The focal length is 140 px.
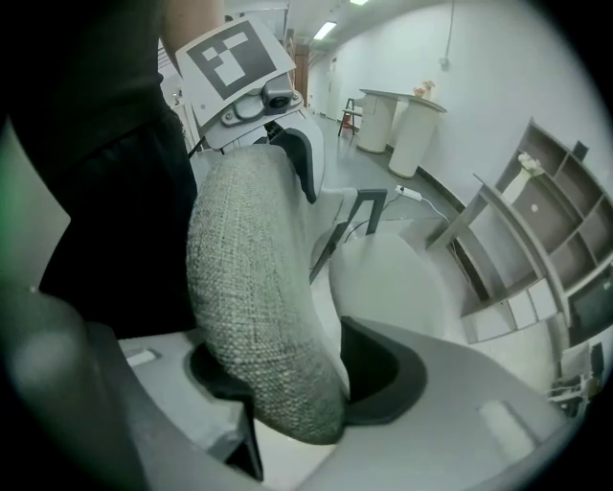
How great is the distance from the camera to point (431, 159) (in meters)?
1.165

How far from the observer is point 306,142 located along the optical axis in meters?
0.147

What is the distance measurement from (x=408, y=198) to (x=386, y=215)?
1.220 feet

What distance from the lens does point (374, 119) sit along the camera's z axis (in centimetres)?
132.8

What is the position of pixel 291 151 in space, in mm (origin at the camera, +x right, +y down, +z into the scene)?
(-22, -123, 173)

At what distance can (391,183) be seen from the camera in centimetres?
116.4

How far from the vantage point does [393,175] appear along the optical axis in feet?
4.162

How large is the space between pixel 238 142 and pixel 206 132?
0.034 meters

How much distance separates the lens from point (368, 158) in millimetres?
1501

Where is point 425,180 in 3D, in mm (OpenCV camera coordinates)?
(1340, -725, 1299)

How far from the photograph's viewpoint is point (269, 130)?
14.0 centimetres

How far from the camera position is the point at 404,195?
105.3cm

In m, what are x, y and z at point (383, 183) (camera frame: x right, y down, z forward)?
(0.676, -0.544, 1.152)

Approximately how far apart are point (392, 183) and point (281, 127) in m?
1.380

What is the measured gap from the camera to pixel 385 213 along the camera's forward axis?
0.914 m
